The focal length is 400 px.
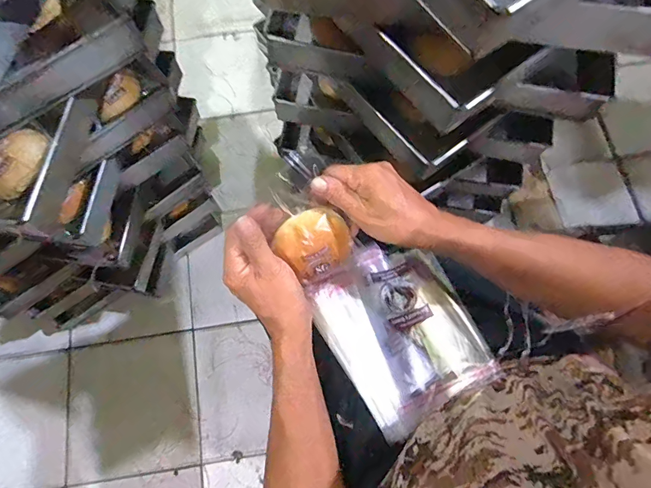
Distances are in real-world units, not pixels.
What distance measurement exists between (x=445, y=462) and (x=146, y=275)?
26.50 inches

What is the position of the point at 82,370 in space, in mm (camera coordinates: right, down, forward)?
(-585, 305, 946)

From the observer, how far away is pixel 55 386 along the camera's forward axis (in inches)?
36.82

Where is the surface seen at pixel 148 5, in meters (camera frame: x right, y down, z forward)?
(-0.314, -0.423, 0.703)

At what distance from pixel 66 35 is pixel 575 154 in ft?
4.092

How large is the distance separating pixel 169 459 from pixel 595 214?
1.248 metres

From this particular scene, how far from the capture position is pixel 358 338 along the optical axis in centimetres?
47.7

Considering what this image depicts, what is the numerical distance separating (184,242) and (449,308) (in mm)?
731

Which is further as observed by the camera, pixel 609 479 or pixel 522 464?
pixel 522 464

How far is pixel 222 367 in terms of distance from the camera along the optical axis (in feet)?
3.295

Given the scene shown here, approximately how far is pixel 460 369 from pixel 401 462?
13.0cm

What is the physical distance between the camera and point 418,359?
0.495m

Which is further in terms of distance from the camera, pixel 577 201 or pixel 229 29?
pixel 229 29

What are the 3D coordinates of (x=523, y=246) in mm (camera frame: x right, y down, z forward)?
(196, 2, 409)

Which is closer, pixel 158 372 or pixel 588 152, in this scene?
pixel 158 372

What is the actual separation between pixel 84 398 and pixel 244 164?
2.358ft

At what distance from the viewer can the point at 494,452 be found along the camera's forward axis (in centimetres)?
31.0

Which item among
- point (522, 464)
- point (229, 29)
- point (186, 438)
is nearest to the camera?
point (522, 464)

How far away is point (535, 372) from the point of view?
0.473 meters

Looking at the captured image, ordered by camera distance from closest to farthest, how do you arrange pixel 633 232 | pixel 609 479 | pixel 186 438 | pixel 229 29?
1. pixel 609 479
2. pixel 186 438
3. pixel 633 232
4. pixel 229 29

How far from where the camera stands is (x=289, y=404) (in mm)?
393

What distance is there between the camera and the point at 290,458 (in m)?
0.376

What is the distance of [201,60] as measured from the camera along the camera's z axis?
122.4cm
